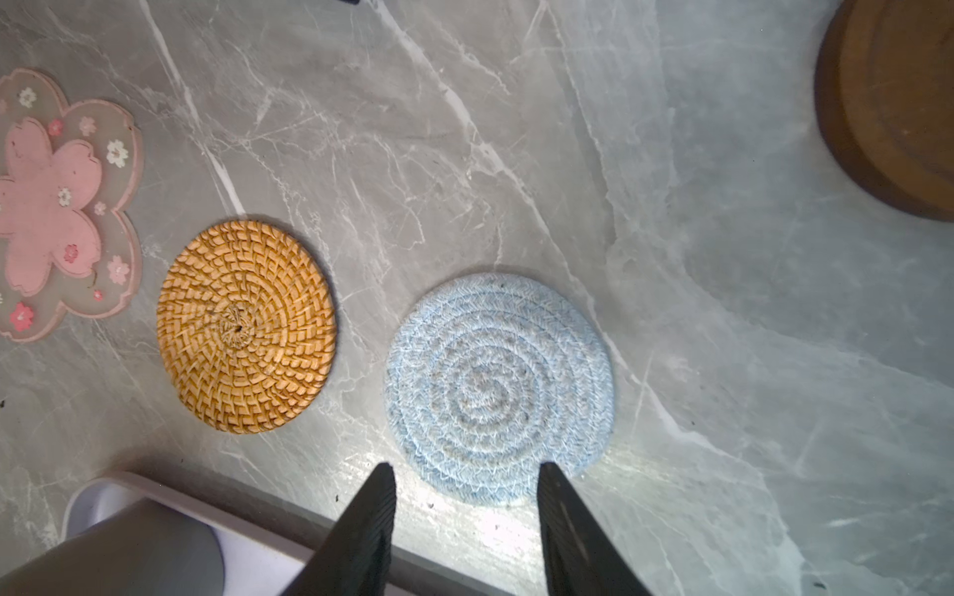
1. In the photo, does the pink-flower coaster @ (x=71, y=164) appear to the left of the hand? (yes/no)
Yes
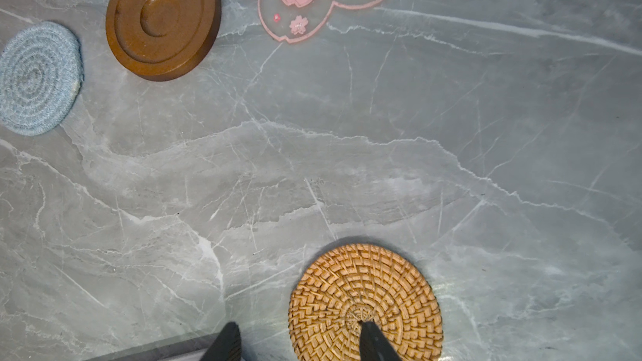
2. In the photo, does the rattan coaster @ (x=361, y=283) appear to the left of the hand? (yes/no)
No
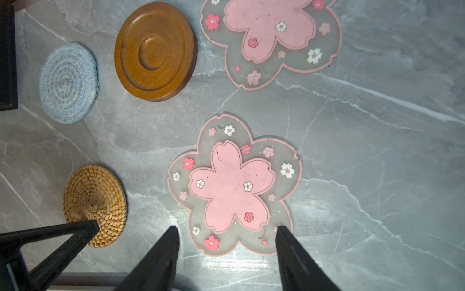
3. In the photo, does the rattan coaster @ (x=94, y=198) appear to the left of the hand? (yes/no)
Yes
